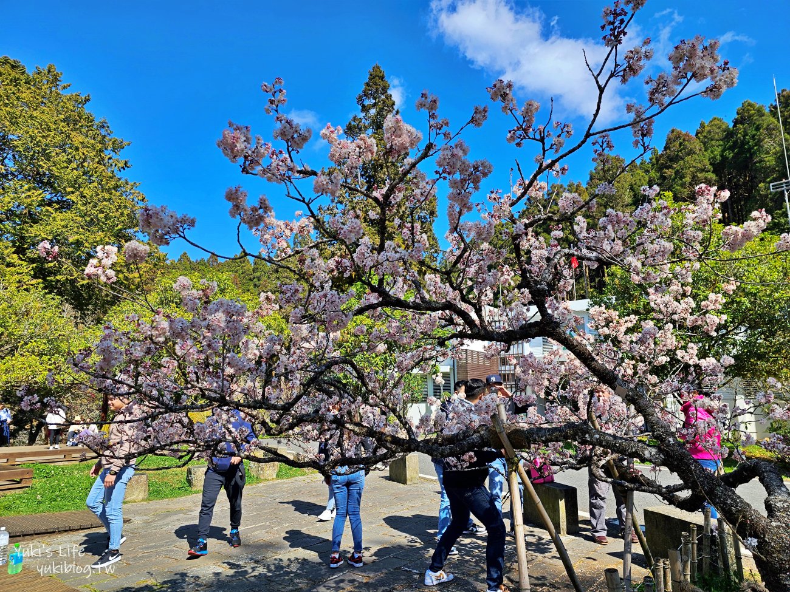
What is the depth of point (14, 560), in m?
4.520
